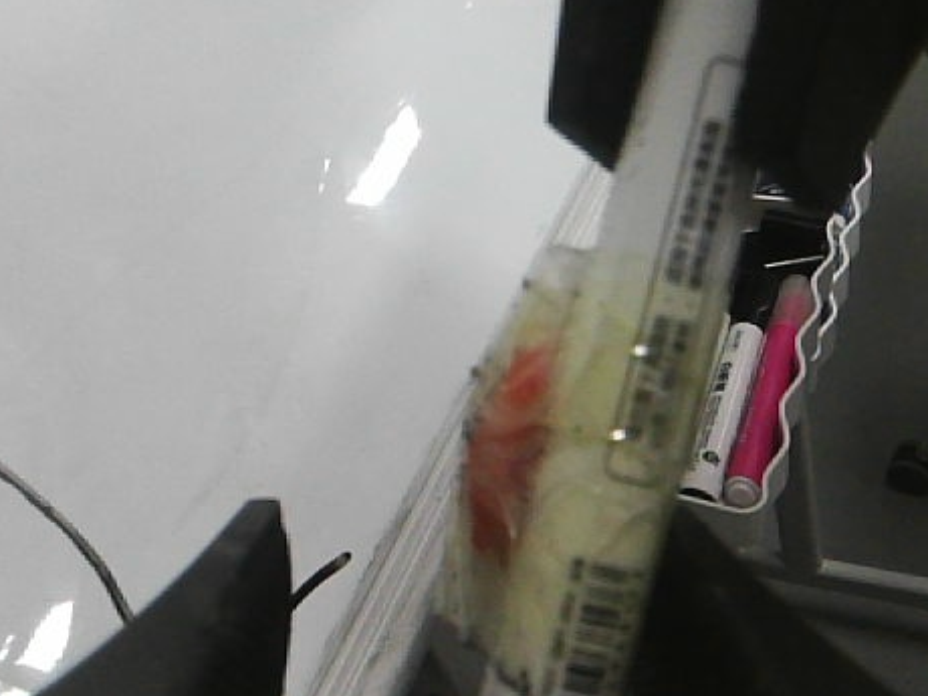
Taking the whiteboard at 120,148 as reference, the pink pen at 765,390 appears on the right side in the photo.
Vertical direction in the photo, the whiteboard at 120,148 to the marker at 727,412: down.
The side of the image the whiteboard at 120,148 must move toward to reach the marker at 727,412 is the right.
